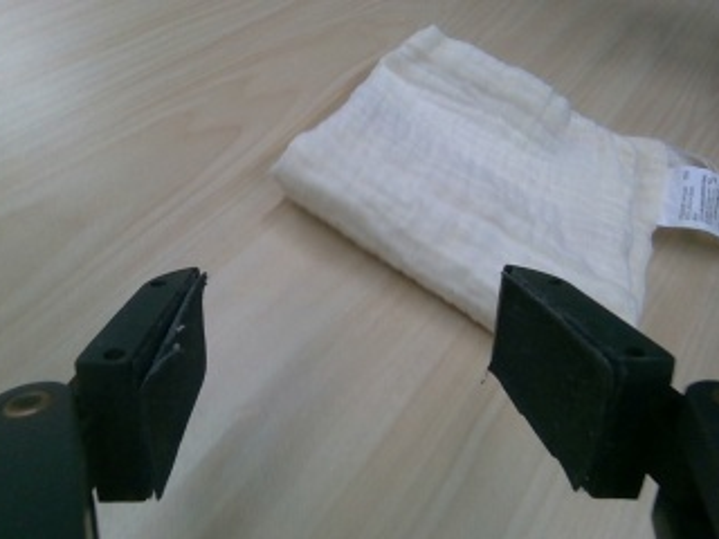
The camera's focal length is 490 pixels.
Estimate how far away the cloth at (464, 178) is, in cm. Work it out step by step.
Actual span ≈ 14.8 cm
Opposite edges: (337, 112), (642, 270)
Span in pixels = √((642 − 337)² + (270 − 112)²) = 343 px
Distance from the camera = focal length × actual span / span in pixels = 490 × 14.8 / 343 = 21.1 cm
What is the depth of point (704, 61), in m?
0.322
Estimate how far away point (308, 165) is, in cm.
19.1
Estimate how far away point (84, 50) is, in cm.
23.5
